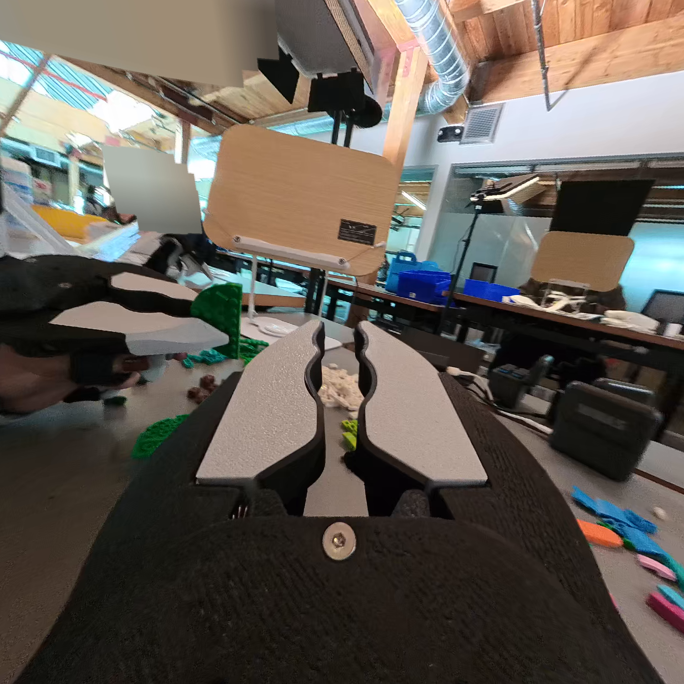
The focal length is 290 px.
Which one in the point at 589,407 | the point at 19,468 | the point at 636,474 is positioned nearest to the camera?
the point at 19,468

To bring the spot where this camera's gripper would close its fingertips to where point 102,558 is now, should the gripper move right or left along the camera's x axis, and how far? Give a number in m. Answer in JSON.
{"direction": "left", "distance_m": 0.042}

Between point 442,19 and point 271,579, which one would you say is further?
point 442,19

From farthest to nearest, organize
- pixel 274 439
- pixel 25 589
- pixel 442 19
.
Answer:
pixel 442 19 > pixel 25 589 > pixel 274 439

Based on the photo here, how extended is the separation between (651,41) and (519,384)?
418.6 centimetres

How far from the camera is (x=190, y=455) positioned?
0.069 m

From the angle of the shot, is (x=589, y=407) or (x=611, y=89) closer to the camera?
(x=589, y=407)

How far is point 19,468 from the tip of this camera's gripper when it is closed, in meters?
0.218

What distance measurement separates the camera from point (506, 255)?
3.500m

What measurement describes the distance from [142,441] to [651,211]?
4.442 meters

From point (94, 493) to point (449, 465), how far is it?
210 millimetres

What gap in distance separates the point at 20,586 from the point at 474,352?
58.8cm

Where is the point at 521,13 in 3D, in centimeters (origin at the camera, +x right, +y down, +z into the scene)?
(167.4, -305.7, 267.2)

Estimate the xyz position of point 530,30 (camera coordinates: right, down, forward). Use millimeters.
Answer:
(1850, -3057, 2819)

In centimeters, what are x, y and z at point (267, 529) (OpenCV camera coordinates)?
(-1.3, 3.4, 5.1)

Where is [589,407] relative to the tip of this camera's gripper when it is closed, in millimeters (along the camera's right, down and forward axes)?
(266, 78, 163)

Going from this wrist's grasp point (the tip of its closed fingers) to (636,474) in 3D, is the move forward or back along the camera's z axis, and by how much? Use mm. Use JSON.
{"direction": "forward", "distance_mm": 186}

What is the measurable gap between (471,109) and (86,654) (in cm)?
474.1

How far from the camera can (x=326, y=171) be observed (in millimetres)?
540

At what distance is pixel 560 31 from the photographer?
2766mm

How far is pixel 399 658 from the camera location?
38 mm

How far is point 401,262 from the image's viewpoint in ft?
7.413

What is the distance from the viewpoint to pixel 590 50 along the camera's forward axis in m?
2.755

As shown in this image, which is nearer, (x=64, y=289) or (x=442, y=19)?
(x=64, y=289)

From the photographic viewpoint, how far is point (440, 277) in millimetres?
1876

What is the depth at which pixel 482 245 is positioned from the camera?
11.966ft

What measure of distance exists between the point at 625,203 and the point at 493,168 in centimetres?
295.9
